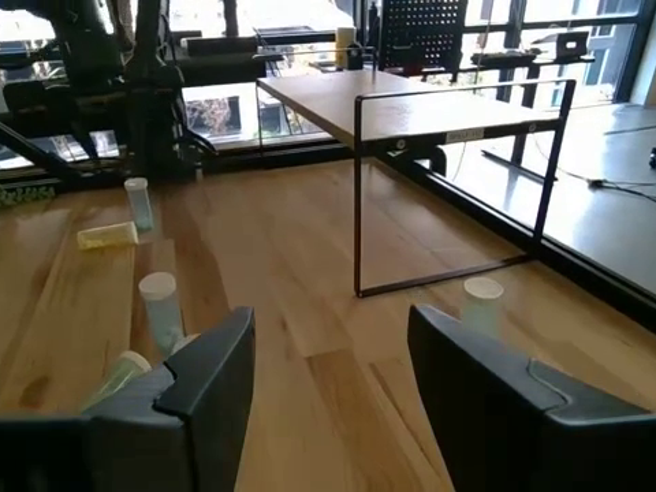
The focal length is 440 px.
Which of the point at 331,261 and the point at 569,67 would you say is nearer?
the point at 331,261

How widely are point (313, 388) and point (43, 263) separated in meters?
0.355

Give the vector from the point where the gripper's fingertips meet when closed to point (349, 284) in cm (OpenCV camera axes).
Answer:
(1.7, 1.9, 32.6)

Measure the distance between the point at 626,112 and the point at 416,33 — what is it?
3.442 m

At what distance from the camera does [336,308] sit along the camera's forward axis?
1.316ft

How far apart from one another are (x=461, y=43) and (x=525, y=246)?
7.547 feet

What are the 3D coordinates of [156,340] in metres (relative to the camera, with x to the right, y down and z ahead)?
(-0.137, 0.076, 0.344)

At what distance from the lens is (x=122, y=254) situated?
0.487 meters

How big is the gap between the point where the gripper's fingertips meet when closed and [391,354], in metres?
0.253

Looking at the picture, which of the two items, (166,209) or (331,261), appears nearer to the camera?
(331,261)

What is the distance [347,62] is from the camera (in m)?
2.464

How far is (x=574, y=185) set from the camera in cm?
301.1

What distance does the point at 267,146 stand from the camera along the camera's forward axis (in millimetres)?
790

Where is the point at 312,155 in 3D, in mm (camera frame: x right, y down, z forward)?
(-29, -159, 775)

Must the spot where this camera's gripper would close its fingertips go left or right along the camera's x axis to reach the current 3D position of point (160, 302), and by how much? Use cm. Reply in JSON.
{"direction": "left", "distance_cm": 12.7}

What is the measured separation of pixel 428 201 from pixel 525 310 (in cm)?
25.1

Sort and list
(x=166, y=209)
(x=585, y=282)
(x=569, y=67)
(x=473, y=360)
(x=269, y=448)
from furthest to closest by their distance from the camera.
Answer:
(x=569, y=67), (x=166, y=209), (x=585, y=282), (x=269, y=448), (x=473, y=360)

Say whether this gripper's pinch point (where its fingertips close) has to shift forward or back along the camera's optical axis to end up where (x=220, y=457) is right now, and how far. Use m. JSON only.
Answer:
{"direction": "back", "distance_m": 0.038}

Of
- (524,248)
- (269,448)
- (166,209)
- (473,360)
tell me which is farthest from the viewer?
(166,209)

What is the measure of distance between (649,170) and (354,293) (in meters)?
3.608

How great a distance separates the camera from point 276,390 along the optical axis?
314mm

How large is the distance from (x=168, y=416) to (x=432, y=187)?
2.041 ft

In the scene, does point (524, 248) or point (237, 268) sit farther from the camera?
point (524, 248)

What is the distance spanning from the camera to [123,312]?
1.286ft

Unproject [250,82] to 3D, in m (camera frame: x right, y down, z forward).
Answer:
(-0.194, -0.408, 1.093)

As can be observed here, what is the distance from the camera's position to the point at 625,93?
482.9 cm

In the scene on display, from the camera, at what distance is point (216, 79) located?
3.451 ft
